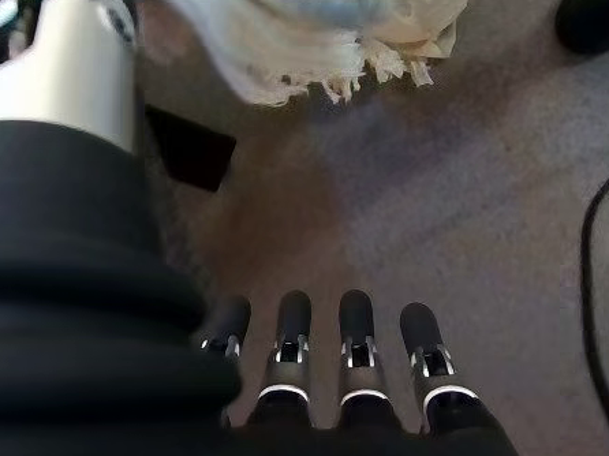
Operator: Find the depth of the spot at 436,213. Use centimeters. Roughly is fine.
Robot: 40 cm
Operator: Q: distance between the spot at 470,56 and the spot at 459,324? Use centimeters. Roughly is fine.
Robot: 26 cm
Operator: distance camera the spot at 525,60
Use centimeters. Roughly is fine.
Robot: 34 cm
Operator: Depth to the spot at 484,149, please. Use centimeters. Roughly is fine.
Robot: 37 cm
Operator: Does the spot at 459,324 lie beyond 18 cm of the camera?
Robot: yes
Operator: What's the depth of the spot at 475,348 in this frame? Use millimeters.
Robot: 420 mm
